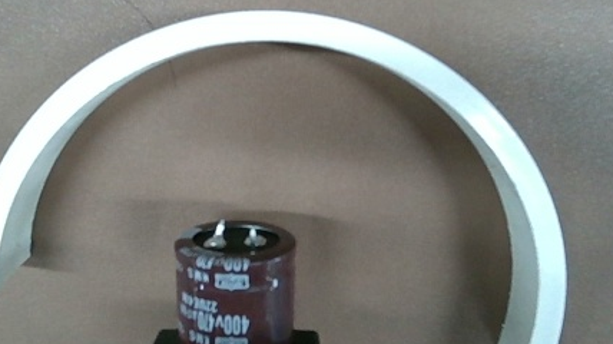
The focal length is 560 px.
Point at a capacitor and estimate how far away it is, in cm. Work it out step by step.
Position in the image: (234, 317)
Edges: (178, 325), (292, 325)
Size in pixels = 292 - 178 = 114 px
Actual size ~ 2.8 cm
Distance from the camera = focal length * actual size / size in pixels = 560 * 2.8 / 114 = 13.8 cm
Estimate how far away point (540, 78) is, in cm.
15.7
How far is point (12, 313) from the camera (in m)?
0.182
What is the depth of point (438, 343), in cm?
17.8
